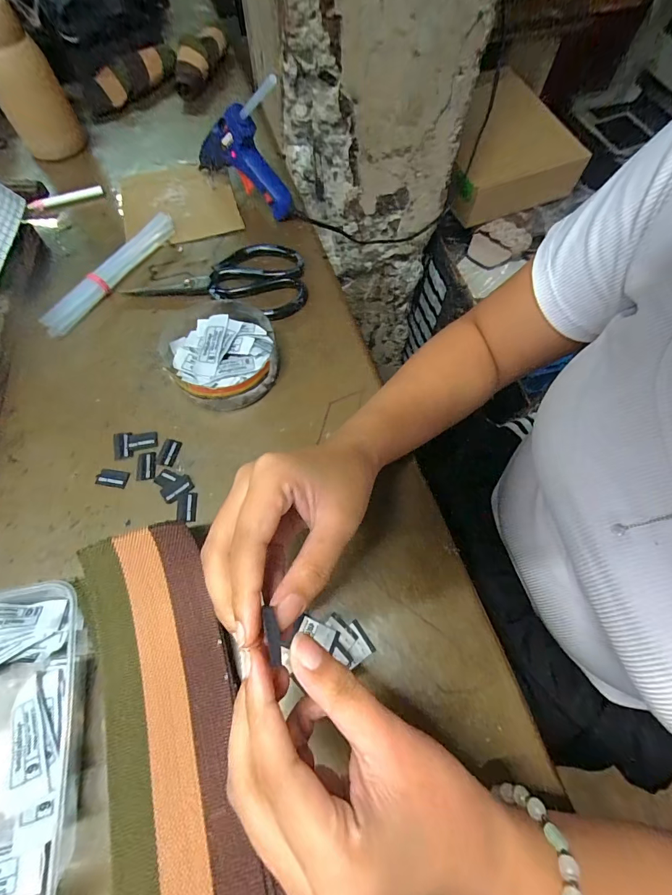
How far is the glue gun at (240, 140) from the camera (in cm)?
41.3
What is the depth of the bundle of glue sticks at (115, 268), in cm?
40.0
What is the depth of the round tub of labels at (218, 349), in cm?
34.9
